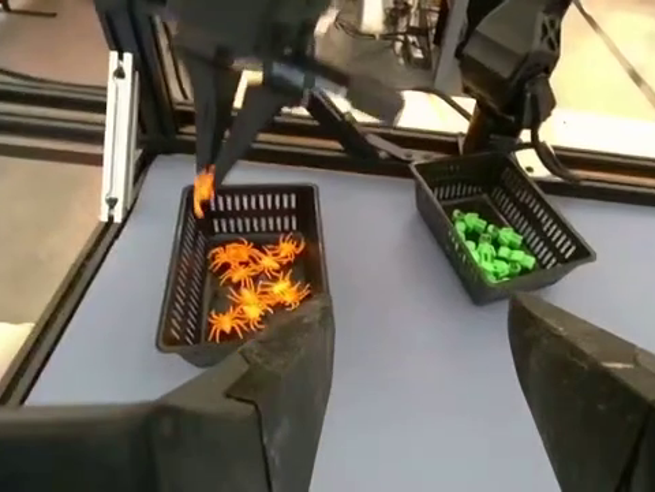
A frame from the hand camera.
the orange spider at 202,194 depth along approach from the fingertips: 0.17 m.
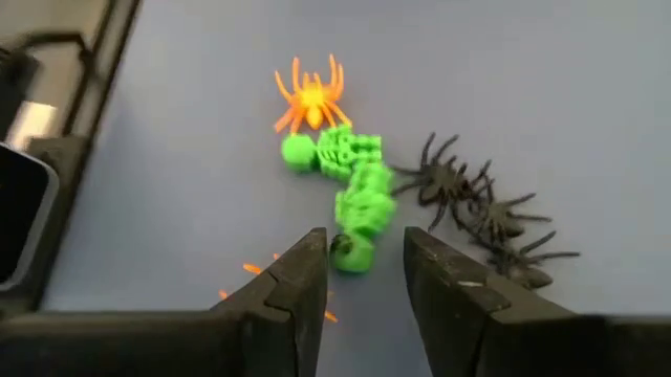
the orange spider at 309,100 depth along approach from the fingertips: 0.04 m.
